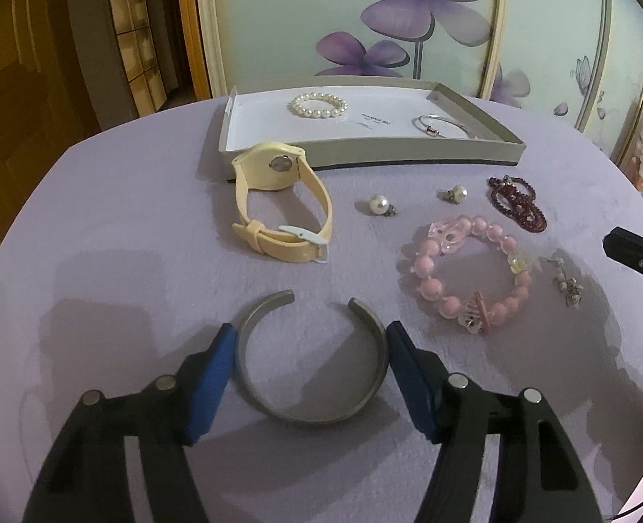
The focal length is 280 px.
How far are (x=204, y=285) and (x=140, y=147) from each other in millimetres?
235

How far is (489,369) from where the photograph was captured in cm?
11.2

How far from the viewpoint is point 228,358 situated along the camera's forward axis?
10.0cm

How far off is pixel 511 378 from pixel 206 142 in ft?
1.011

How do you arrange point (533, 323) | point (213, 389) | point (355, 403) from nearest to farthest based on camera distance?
point (213, 389) → point (355, 403) → point (533, 323)

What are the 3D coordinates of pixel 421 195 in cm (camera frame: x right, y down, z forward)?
(7.3, -4.8, 18.9)

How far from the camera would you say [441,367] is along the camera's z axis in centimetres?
8.1

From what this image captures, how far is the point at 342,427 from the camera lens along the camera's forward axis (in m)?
0.099

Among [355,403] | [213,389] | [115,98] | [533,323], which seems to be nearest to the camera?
[213,389]

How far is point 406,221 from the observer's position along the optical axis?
172mm

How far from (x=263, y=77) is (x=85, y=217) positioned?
0.604m

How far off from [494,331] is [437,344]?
37mm

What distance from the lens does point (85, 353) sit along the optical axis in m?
0.108

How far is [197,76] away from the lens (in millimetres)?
518

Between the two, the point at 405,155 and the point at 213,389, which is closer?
the point at 213,389

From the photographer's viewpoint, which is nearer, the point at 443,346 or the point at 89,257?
the point at 443,346

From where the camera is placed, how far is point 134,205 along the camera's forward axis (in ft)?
0.605

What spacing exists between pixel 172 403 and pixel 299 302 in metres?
0.083

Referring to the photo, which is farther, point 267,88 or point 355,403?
point 267,88

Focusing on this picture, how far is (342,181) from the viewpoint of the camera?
19.5 centimetres

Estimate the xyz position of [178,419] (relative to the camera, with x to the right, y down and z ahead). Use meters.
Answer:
(-0.037, 0.041, 0.056)

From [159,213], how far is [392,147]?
0.184 metres

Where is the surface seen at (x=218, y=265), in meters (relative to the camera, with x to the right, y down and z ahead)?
(-0.058, 0.002, 0.149)
